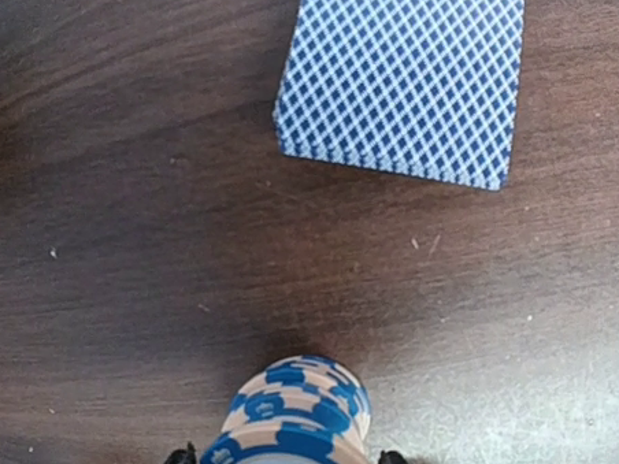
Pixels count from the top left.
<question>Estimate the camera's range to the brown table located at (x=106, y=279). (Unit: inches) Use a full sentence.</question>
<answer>The brown table located at (x=106, y=279) is at a depth of 5.7 in.</answer>
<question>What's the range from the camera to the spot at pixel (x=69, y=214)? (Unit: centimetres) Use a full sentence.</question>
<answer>In this image, the depth of the spot at pixel (x=69, y=214) is roughly 14.4 cm.</answer>
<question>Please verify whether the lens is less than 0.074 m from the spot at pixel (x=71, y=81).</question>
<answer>nope</answer>
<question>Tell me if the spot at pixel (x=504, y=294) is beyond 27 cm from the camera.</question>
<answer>nope</answer>
